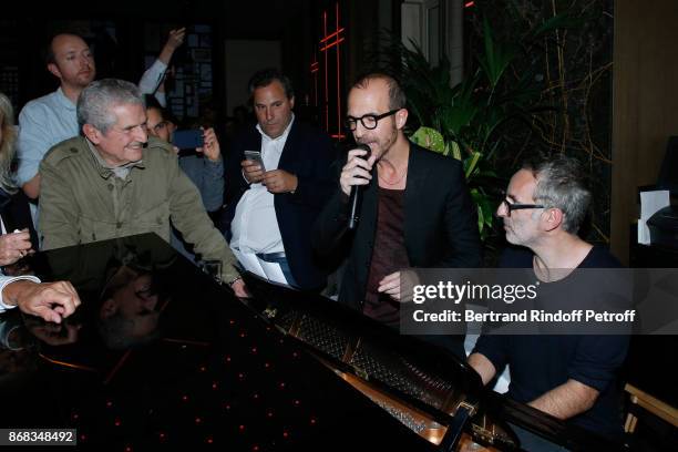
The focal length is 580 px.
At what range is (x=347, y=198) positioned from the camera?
207 cm

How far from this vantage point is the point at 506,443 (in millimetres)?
1109

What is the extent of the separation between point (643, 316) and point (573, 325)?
1672mm

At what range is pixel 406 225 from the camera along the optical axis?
219 cm

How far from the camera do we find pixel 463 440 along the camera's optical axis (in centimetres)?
130

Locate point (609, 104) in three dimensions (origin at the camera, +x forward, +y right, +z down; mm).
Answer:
(3301, 1546, -693)

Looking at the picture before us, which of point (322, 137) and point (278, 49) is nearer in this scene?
point (322, 137)

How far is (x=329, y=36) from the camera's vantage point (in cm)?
870

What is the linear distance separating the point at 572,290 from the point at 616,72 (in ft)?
6.46

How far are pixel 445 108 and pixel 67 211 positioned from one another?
7.14 feet

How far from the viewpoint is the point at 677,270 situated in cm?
287

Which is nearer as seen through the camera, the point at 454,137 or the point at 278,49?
the point at 454,137

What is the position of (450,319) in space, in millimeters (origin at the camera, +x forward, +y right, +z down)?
(2291, 441, 371)

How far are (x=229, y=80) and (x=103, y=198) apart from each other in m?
12.8

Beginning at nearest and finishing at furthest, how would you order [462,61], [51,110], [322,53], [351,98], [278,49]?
[351,98] → [51,110] → [462,61] → [322,53] → [278,49]

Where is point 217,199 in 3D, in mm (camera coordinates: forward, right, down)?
(3111, -653, -140)

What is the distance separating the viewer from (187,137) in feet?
9.63

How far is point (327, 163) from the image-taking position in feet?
10.2

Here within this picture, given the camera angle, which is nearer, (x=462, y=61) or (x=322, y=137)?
(x=322, y=137)

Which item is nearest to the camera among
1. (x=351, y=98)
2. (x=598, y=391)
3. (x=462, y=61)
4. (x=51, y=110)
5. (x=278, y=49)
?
(x=598, y=391)

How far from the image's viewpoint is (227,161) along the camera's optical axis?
3.26 metres

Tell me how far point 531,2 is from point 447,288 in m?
2.37

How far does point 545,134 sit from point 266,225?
1.92 metres
